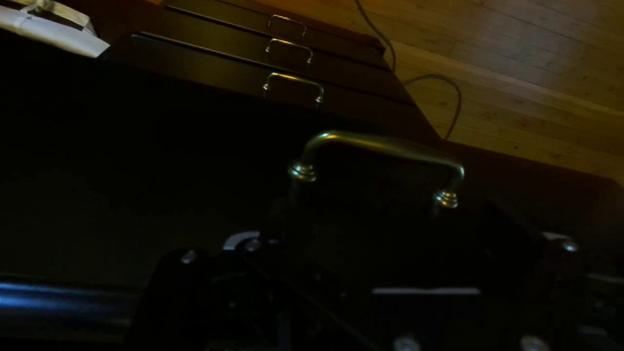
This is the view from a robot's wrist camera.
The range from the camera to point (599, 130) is 153.7 centimeters.
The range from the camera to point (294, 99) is 62.4 centimeters.
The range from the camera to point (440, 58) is 125.0 centimeters.
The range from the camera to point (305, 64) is 77.8 centimeters.
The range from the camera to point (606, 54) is 132.4 centimeters.
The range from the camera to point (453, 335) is 8.2 centimeters.
